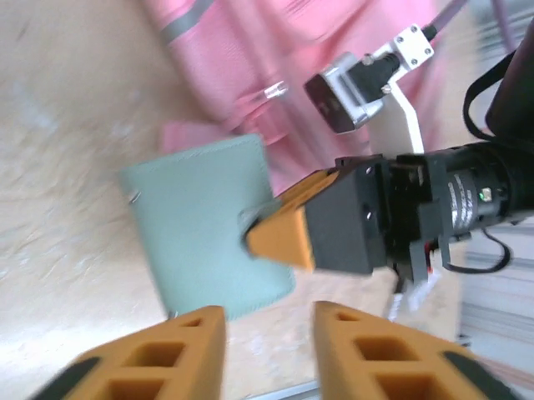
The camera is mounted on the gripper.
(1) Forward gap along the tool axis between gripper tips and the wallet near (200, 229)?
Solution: Roughly 8.5 cm
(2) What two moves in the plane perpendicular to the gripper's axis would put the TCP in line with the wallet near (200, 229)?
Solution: 3.6 cm to the left, then 2.3 cm down
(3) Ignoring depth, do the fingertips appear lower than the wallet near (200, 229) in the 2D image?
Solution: Yes
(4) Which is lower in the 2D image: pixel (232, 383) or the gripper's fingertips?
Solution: Pixel (232, 383)
